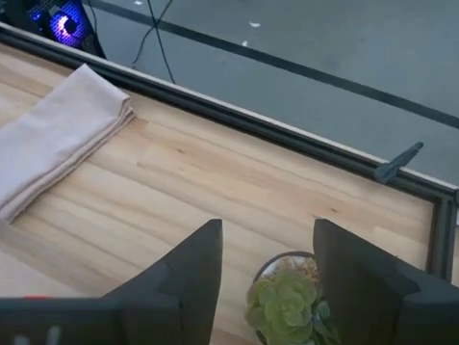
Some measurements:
Check the wrist cam and decide if the hand goes up or down to aim at the small green plant located at <282, 297>.

The gripper should go down.

Is the gap between the fingertips and the beige cloth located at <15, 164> smaller than 20 centimetres? Yes or no?

No.

If the end effector travels 20 centimetres straight along where it's pointed, does it stop short of the small green plant located at <282, 297>? Yes or no?

No.

So is the small green plant located at <282, 297> left of the fingers, or right of them?

Should be right.

